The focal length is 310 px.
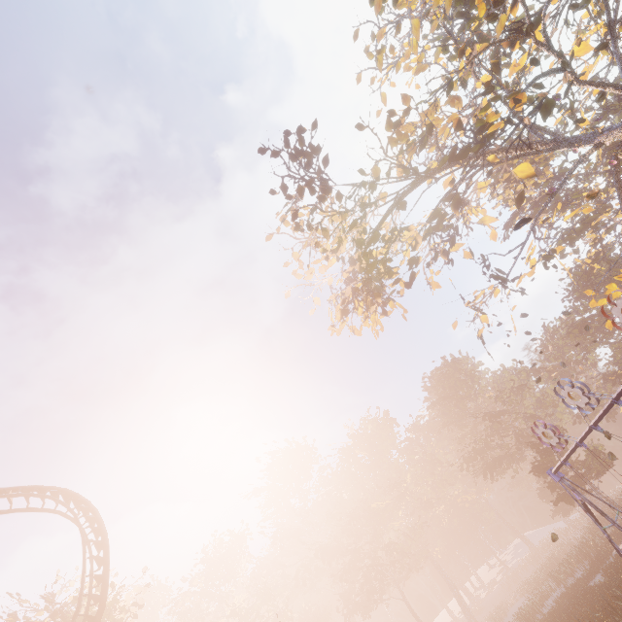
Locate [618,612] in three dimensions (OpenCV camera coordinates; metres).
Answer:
(14.17, 13.90, 14.33)

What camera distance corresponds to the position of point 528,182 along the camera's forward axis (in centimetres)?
3788

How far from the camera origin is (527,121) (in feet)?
41.8

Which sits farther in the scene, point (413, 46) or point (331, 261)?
point (331, 261)

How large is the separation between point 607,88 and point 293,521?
72919 millimetres

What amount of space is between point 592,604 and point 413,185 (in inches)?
1070

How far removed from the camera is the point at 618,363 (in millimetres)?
40906

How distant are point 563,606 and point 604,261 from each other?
36.1 m

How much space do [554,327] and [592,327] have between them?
6.63 metres

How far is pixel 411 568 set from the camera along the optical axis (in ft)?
166

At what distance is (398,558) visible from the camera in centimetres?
5312

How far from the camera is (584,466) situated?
28.0 meters

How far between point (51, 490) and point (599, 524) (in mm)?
28772

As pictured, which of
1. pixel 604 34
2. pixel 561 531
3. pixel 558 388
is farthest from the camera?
pixel 561 531

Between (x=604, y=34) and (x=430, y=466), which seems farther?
(x=430, y=466)

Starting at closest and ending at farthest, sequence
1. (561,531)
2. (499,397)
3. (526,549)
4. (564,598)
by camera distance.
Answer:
(564,598), (499,397), (561,531), (526,549)

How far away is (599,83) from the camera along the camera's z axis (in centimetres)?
1269

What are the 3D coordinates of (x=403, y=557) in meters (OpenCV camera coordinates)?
(14.46, 38.40, 48.47)

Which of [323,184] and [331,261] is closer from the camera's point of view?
[323,184]

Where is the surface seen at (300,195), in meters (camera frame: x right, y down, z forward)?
(-0.55, -6.25, 16.89)

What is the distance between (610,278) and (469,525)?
6329 centimetres

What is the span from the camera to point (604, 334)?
39.2 meters

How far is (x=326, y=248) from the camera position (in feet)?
69.8
